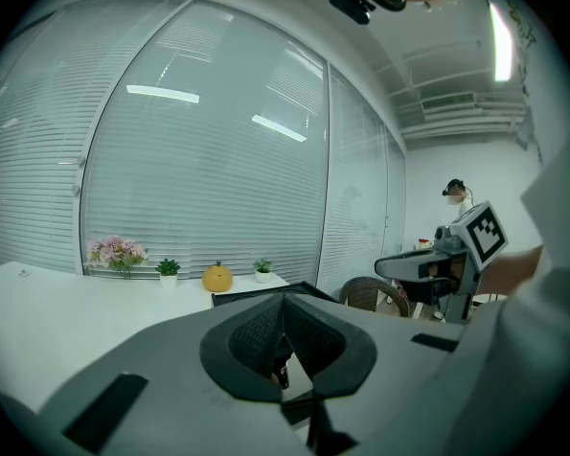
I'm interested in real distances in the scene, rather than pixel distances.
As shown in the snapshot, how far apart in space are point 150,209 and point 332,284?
3.431 feet

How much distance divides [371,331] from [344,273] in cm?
106.8

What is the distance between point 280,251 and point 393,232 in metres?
1.73

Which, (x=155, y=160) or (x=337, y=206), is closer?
(x=155, y=160)

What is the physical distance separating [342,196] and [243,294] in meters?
0.84

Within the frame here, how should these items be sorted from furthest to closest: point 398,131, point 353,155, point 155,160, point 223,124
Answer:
point 398,131 > point 353,155 > point 223,124 > point 155,160

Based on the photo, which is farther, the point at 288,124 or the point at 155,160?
the point at 288,124

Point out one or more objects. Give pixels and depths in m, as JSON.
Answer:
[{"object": "container", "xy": [259, 291], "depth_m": 0.318}]

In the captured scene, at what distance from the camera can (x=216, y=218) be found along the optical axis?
1.621 ft

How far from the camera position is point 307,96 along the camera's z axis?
685 millimetres

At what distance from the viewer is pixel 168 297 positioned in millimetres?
310

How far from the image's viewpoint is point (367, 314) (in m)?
0.07

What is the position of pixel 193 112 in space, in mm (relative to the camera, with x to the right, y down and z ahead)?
(-334, -430, 392)

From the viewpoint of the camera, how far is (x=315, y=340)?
0.07m

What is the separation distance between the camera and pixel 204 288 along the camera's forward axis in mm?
402

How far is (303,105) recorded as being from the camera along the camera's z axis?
67.2 cm

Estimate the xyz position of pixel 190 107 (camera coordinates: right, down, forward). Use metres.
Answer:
(-0.349, -0.449, 0.380)

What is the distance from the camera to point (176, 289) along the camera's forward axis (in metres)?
0.35
